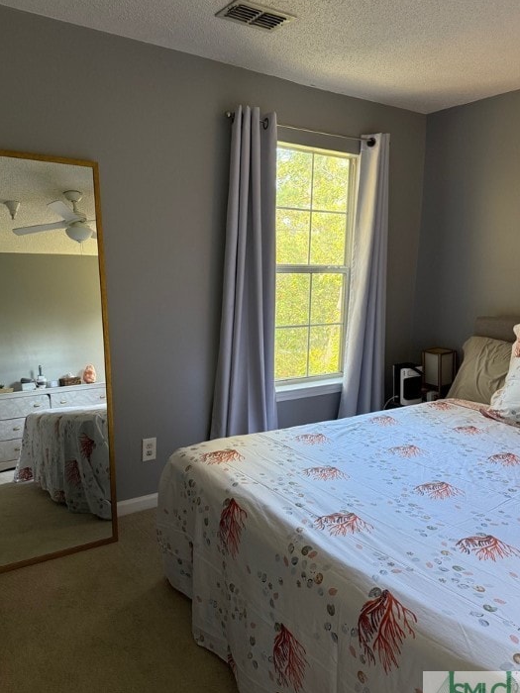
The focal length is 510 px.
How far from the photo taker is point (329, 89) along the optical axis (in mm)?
3073

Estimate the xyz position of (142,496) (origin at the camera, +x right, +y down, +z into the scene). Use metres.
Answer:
(-0.64, 0.82, 2.81)

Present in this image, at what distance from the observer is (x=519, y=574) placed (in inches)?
51.2

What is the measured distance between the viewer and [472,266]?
3359 millimetres

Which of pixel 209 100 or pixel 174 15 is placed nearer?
pixel 174 15

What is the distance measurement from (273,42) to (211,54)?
0.35 m

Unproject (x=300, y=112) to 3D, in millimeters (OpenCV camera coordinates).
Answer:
(239, -1379, 3003)

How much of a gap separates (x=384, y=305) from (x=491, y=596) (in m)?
2.46

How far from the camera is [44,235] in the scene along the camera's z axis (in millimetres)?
2310

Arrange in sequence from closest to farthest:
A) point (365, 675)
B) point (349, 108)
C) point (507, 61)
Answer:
point (365, 675)
point (507, 61)
point (349, 108)

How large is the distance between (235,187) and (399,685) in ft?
7.56

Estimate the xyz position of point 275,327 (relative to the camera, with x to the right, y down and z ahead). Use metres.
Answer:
(0.10, -0.12, 3.24)

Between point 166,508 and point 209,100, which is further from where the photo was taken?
point 209,100

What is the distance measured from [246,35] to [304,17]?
318 millimetres

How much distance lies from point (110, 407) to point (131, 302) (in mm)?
538

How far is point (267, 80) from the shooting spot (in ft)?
9.36

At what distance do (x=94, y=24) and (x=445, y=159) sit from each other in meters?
2.34

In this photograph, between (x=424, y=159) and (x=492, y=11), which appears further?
(x=424, y=159)

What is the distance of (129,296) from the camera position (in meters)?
2.59

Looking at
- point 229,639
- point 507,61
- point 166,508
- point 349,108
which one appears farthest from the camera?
point 349,108

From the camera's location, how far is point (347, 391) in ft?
11.3

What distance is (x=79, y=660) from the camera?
1.77 meters

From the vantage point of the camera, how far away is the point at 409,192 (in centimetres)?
360
